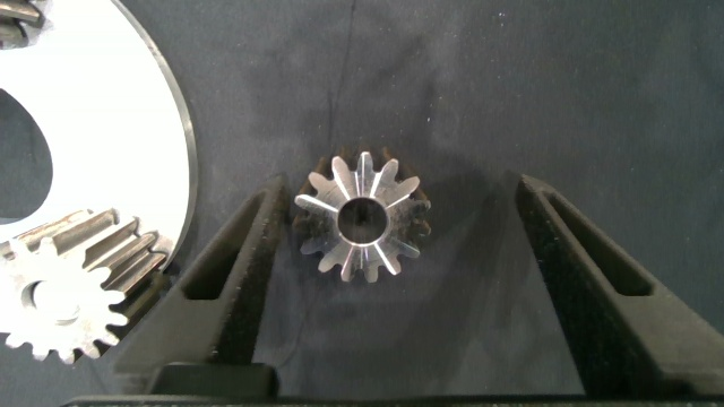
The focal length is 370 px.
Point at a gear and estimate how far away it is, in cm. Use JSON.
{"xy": [363, 209], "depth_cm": 11.1}
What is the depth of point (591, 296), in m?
0.080
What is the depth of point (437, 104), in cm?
12.5
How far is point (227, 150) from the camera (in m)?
0.128
